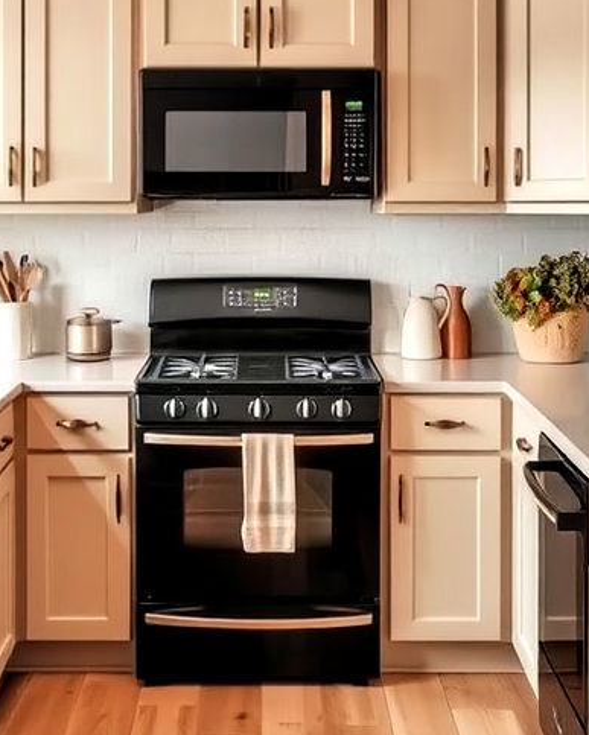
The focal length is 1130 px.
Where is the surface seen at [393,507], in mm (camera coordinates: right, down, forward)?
(284, 399, 3298)

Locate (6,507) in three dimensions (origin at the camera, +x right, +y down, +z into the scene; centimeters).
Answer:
(-79, 38, 312)

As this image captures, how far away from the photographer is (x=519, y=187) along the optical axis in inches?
133

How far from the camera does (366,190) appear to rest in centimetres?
335

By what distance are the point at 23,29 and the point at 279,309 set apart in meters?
1.20

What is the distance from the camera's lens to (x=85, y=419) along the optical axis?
323cm

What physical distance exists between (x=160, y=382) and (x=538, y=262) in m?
1.37

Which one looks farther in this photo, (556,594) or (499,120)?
(499,120)

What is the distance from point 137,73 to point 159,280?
28.1 inches

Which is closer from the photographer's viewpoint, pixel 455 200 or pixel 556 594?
pixel 556 594

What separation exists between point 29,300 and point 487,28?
5.60ft

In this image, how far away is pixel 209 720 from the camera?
310 centimetres

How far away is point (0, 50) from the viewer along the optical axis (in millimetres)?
3304

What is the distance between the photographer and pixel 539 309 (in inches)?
136

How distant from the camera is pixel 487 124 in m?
3.37

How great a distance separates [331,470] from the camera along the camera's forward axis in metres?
3.25

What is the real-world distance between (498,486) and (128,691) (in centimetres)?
120

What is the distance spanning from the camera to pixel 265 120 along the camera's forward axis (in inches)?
130

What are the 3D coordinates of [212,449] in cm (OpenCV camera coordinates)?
(-23, 23, 321)

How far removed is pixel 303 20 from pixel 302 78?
0.18 m

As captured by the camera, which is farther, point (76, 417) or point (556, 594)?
point (76, 417)
